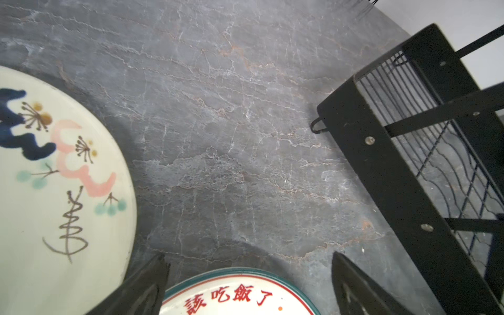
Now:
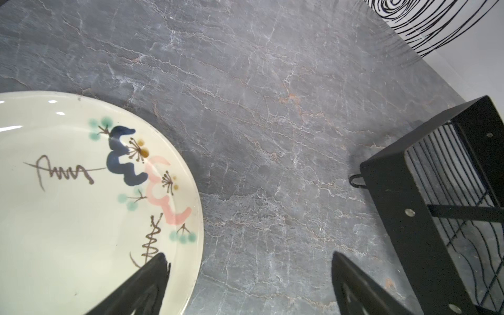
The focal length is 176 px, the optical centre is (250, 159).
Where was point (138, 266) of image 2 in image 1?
[57, 251]
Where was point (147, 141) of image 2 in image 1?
[46, 104]
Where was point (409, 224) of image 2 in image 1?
[371, 152]
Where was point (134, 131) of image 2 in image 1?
[24, 92]
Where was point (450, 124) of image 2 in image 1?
[407, 62]
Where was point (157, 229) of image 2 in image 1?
[78, 205]
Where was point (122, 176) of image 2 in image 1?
[20, 149]
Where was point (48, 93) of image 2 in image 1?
out of view
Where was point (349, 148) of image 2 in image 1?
[307, 96]
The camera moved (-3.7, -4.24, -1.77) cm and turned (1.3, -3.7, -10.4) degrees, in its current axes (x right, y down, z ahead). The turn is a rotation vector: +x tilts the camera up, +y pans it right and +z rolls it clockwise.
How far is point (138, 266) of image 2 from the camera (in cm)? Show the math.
Same point in image 1: (57, 251)
Lens distortion: small, but non-square pixels can throw off triangulation
Depth ≈ 13.6 cm
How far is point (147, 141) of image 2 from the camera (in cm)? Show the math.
Same point in image 1: (46, 104)
Lens distortion: small
Corrected for the turn = (46, 104) rotated by (-1.3, 3.7, 10.4) degrees = (84, 80)
Shift in x = 84 - 147 = -63 px
Pixels from centre = 84 - 250 = -166 px
Depth = (focal length × move right - pixels from centre × move ahead) / shift = (176 × (-3.7) - (-166) × (-1.77)) / (-63) = (-651.2 - 293.82) / (-63) = -945.02 / (-63) = 15.0 cm
